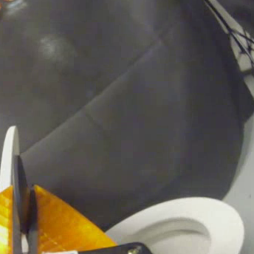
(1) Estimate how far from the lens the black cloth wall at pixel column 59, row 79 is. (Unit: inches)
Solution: 25.7 inches, roughly.
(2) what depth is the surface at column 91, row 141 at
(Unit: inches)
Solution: Roughly 28.3 inches from the viewpoint.
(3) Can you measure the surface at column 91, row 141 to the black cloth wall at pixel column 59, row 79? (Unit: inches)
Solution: That's roughly 9.0 inches.
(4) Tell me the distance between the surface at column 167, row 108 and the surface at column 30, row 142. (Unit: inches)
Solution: Looks like 18.6 inches.
